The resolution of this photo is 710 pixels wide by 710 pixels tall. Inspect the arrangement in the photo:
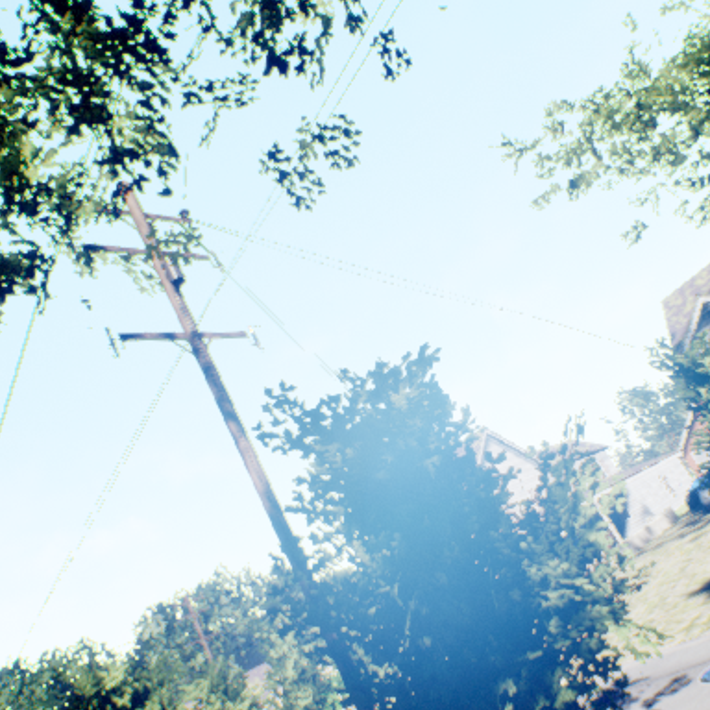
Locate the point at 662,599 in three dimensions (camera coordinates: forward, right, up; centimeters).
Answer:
(1846, 1064, -850)

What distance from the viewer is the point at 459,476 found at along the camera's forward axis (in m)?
5.75

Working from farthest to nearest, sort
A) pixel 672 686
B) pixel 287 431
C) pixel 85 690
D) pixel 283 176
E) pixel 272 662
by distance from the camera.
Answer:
1. pixel 272 662
2. pixel 85 690
3. pixel 672 686
4. pixel 287 431
5. pixel 283 176

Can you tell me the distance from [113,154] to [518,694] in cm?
569

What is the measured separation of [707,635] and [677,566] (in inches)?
367

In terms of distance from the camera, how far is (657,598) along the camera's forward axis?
19.0 metres

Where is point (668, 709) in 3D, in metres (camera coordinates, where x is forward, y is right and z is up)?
(10.00, 5.99, -6.79)

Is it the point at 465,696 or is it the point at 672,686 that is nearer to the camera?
the point at 465,696

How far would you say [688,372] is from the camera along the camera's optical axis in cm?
1399

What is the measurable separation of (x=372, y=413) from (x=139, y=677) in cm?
1221

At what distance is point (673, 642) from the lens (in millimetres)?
13749

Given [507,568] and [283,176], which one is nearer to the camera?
[507,568]

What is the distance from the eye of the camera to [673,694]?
1054cm

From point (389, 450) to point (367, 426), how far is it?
33 centimetres

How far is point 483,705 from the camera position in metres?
4.40

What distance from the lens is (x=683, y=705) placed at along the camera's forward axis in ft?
32.0

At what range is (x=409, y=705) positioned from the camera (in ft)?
14.5

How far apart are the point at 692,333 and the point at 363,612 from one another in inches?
1094

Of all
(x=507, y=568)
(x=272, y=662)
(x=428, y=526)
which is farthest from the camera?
(x=272, y=662)

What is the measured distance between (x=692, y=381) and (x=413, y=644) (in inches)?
461

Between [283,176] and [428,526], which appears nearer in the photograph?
[428,526]

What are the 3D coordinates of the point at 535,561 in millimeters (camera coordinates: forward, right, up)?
(4534, 1483, -1698)

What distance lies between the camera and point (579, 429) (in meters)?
6.10
